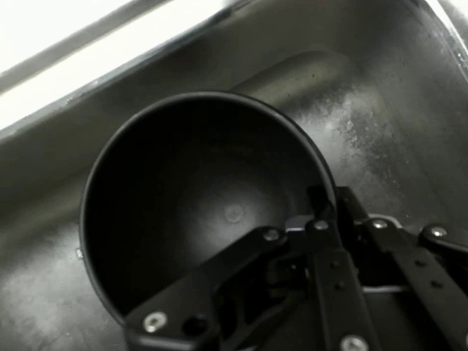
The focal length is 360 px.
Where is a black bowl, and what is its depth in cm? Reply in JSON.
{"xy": [209, 167], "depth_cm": 20.0}
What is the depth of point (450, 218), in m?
0.26
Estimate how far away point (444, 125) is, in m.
0.21
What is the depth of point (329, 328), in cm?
7.3
